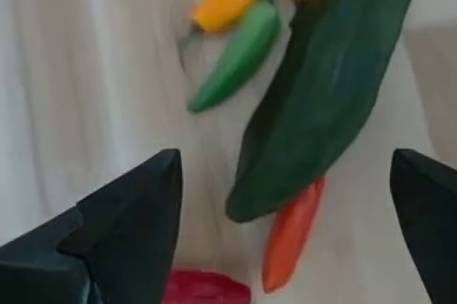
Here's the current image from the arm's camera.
The up/down offset of the green pepper at (331, 69) from the tool axis, in the gripper's own frame, is 0.9 cm up.
